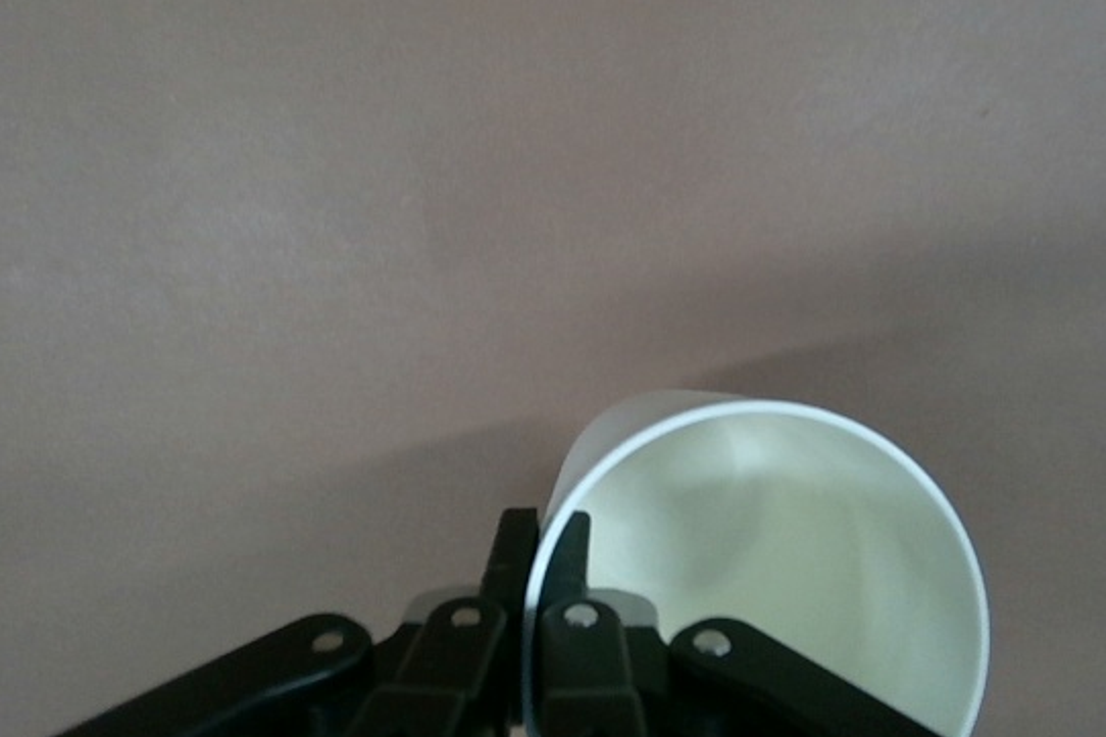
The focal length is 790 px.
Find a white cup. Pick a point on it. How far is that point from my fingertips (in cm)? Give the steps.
Where the fingertips would meet: at (542, 585), depth ≈ 16.4 cm
White cup: at (770, 513), depth ≈ 20.2 cm
Ahead = object depth - fingertip depth = 20.2 - 16.4 = 3.8 cm
Right of the fingertips ≈ 5.6 cm
Down from the fingertips ≈ -0.4 cm
Straight-line distance = sqrt(ahead^2 + right^2 + down^2) = sqrt(3.8^2 + 5.6^2 + (-0.4)^2) = 6.8 cm
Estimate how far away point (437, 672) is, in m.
0.104
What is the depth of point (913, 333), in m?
0.282
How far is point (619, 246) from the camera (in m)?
0.276
